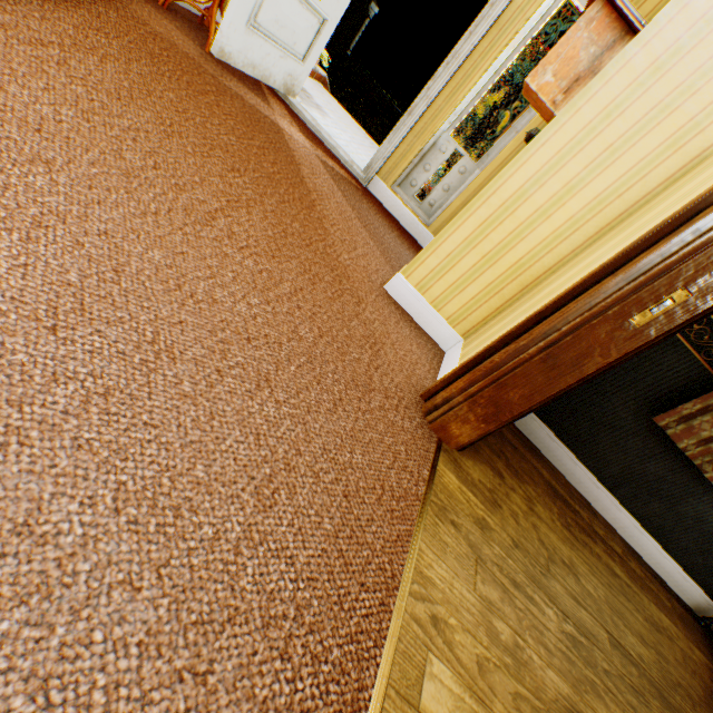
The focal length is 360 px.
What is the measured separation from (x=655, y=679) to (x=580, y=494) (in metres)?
1.08

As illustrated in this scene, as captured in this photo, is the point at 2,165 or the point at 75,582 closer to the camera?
the point at 75,582

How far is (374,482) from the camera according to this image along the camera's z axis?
1.39 metres

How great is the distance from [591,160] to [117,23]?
120 inches

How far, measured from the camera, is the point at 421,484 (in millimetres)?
1572

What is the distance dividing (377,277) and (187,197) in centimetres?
135

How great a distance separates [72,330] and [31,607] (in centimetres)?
66

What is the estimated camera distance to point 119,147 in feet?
5.20

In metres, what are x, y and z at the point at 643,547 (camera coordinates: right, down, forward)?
(2.21, 1.47, 2.75)

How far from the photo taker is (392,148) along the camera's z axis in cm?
368

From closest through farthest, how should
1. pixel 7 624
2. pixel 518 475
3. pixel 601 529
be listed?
1. pixel 7 624
2. pixel 518 475
3. pixel 601 529

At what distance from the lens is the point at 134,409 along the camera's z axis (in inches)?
38.2

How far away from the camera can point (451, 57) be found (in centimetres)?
326

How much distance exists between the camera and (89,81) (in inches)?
68.1

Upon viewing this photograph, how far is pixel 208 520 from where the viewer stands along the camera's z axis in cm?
93

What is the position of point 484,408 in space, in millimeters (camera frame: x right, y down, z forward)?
(620, 252, 1732)

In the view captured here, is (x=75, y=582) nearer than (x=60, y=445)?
Yes

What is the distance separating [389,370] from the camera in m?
1.96

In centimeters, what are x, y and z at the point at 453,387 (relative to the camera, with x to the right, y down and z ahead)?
(50, 16, 182)

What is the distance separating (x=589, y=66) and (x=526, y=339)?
1608 mm

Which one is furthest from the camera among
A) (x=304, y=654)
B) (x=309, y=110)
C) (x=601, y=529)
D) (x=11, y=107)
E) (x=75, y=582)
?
(x=309, y=110)

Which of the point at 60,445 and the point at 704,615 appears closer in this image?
the point at 60,445

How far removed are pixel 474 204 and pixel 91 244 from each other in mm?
1970
